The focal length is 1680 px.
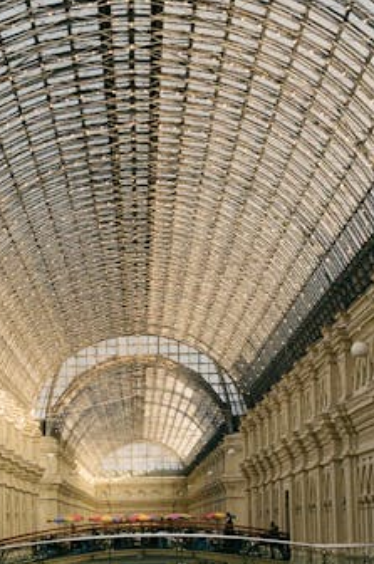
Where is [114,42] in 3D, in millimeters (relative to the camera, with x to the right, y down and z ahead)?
(-2955, -9796, 68581)

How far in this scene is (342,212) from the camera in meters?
72.3

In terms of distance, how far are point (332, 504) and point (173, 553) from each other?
440 inches

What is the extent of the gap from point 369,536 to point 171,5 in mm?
21369

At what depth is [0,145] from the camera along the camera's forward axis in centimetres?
7617

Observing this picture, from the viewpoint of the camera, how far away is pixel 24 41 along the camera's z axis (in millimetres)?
65584

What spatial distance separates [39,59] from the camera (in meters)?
68.2

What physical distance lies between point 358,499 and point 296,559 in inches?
306

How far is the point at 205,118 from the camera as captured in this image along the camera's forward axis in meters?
78.2

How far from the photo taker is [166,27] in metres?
67.0

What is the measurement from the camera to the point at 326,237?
254 feet

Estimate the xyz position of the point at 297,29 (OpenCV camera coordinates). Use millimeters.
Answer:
(4063, -9250, 61405)

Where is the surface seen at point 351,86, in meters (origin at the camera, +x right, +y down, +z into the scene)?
(6.09, -7.24, 62.22)

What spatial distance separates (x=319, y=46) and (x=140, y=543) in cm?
1993

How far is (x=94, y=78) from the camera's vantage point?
237 ft

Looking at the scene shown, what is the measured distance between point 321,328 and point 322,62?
63.8 feet

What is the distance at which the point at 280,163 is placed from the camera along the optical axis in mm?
78178

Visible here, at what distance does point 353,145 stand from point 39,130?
59.6 feet
